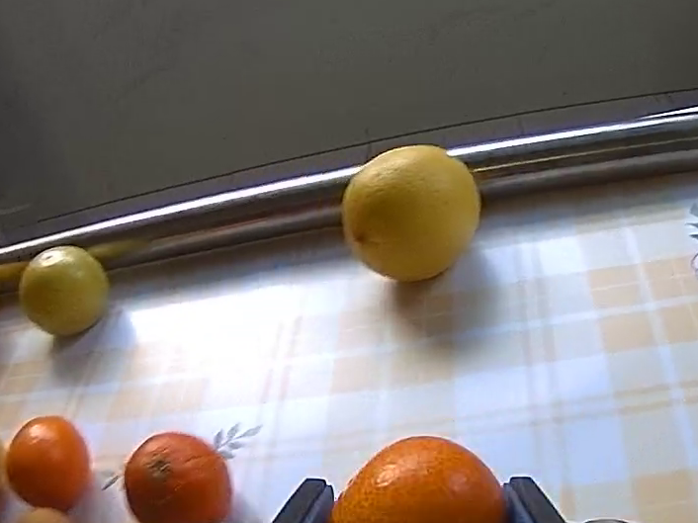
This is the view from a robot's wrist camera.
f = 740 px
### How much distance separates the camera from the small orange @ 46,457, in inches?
about 10.0 inches

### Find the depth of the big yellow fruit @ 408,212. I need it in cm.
about 28.8 centimetres

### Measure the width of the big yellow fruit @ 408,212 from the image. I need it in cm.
about 5.4 centimetres

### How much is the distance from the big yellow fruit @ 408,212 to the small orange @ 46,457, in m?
about 0.171 metres

